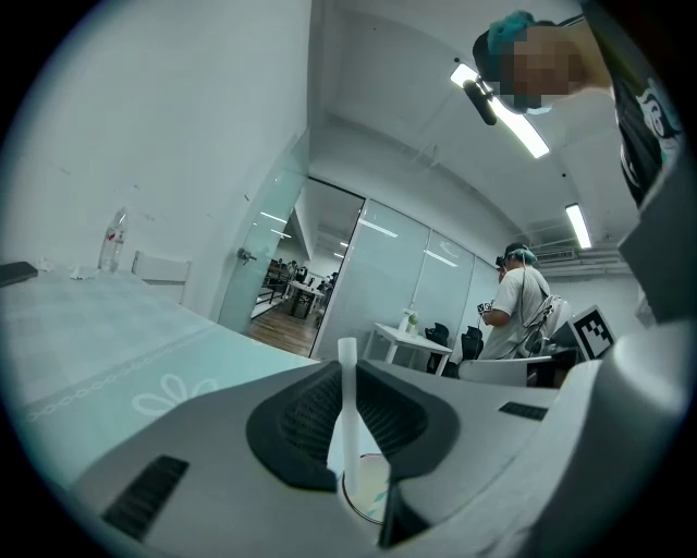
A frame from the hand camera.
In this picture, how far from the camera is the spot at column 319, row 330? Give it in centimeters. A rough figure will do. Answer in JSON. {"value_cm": 196}
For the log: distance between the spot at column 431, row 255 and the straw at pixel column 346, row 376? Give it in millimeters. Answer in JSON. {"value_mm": 2568}
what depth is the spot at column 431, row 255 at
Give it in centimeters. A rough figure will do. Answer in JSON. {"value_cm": 230}
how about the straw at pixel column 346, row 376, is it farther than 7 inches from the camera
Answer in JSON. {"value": false}
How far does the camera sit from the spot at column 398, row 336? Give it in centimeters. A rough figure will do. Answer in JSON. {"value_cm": 153}
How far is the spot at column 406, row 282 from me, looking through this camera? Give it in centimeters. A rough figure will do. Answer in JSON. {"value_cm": 221}
